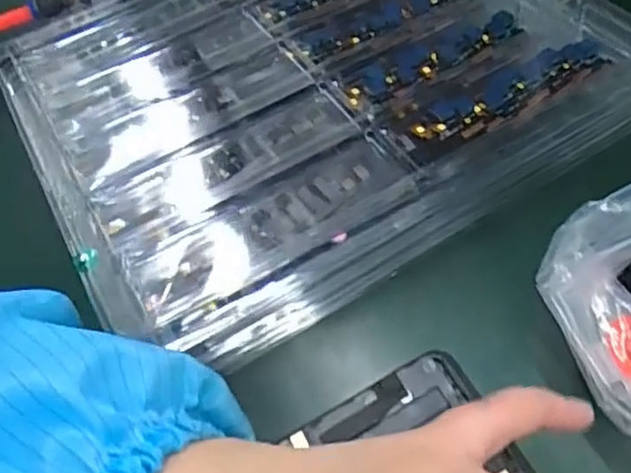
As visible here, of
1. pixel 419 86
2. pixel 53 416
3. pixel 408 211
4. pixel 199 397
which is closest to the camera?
pixel 53 416

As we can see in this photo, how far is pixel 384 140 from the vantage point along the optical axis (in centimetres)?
29.7

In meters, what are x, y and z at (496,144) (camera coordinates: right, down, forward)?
(0.081, -0.041, 0.292)

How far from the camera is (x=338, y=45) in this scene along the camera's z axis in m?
0.349

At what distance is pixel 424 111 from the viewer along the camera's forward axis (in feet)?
1.014

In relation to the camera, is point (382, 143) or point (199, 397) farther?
point (382, 143)

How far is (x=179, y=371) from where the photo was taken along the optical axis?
0.209 m

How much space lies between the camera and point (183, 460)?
186 mm

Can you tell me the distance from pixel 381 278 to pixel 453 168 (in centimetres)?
5.8

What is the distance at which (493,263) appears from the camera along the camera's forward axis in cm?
31.0

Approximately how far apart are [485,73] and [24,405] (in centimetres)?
24.4

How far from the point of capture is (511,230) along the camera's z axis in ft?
0.998

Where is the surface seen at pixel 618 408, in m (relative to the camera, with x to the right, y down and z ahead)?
(0.101, 0.057, 0.222)

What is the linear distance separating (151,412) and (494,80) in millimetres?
218

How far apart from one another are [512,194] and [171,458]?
0.615 feet

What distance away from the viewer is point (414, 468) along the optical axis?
0.175 m

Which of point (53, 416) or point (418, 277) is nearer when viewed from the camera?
point (53, 416)

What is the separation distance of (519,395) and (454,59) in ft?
0.641

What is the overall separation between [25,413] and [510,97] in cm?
24.2

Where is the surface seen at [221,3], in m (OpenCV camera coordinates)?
(-0.053, -0.133, 0.373)

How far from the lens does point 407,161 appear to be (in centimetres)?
29.2

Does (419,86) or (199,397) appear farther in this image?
(419,86)

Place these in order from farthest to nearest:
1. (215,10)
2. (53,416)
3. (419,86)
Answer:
1. (215,10)
2. (419,86)
3. (53,416)
